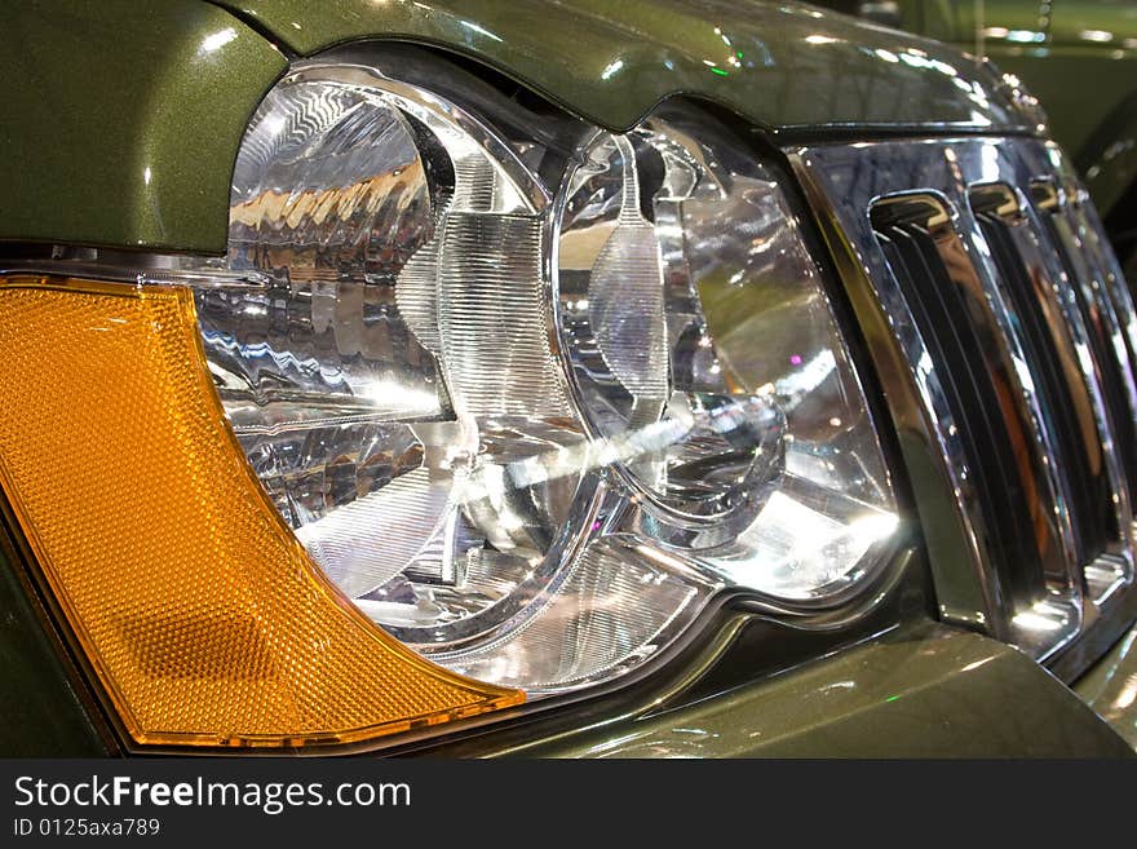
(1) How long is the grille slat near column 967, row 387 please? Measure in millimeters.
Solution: 181 millimetres.
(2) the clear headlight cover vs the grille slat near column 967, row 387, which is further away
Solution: The grille slat.
